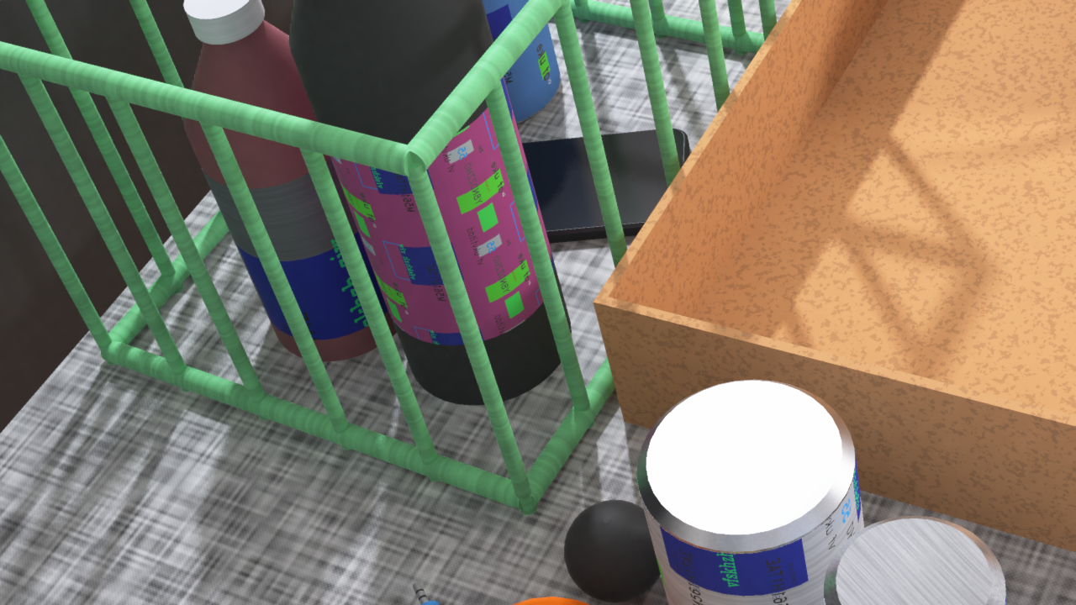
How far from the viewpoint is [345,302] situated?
812 mm

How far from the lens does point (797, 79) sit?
0.848 metres

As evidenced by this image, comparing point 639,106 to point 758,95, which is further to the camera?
point 639,106

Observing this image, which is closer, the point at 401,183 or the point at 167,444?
the point at 401,183

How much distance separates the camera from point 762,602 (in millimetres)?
608

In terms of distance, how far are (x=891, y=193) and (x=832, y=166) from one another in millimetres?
34

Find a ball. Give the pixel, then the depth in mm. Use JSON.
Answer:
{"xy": [611, 552], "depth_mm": 686}

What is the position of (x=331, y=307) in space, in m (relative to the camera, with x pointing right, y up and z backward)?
(-0.093, -0.002, -0.812)

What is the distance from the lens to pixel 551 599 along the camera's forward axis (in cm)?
64.7

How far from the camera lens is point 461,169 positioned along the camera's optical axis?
70.6 centimetres

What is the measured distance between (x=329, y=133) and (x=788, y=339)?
252 millimetres

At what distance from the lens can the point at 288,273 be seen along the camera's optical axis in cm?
79.6

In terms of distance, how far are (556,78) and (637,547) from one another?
32.2 centimetres

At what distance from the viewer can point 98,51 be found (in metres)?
0.968

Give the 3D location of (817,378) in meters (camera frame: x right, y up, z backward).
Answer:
(0.106, -0.029, -0.688)

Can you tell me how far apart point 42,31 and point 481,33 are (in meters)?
0.211

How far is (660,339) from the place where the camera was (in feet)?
2.362

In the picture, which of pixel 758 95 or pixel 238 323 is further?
pixel 238 323
